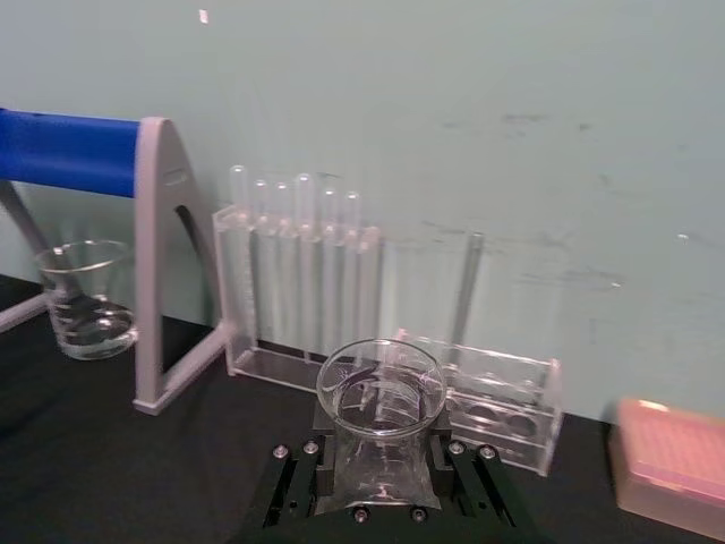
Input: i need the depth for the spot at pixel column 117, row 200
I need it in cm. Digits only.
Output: 55.6
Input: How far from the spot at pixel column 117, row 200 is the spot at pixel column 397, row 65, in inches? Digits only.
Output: 15.3
